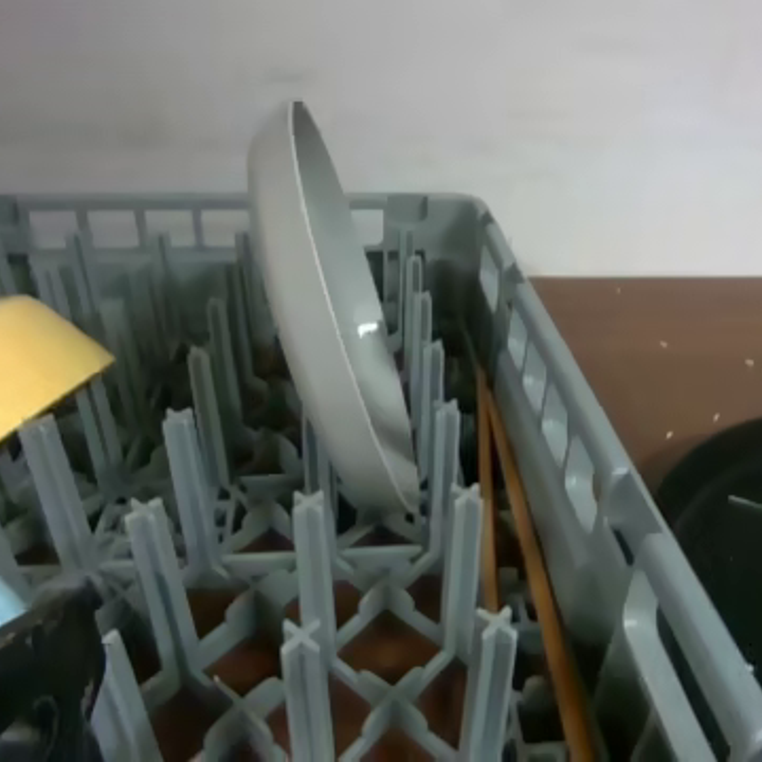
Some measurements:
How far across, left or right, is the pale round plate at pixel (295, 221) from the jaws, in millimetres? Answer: Left 50 millimetres
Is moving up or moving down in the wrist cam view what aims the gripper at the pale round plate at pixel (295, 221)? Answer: Up
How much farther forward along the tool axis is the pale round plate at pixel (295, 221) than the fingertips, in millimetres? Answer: 161 millimetres
